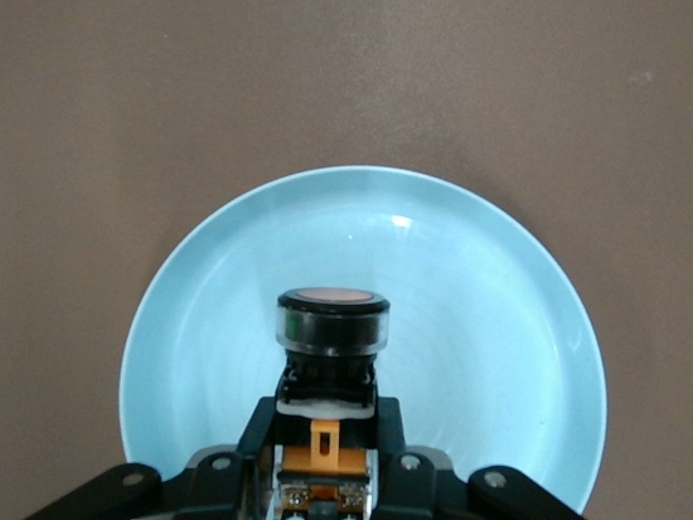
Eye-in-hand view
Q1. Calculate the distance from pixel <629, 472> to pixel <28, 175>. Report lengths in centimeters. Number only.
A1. 28.0

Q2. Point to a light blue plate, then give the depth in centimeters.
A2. <493, 330>, 19.5 cm

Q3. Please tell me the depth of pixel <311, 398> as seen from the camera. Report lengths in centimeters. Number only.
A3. 13.7

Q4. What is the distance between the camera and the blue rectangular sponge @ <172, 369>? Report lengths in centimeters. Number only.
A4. No blue rectangular sponge in view.

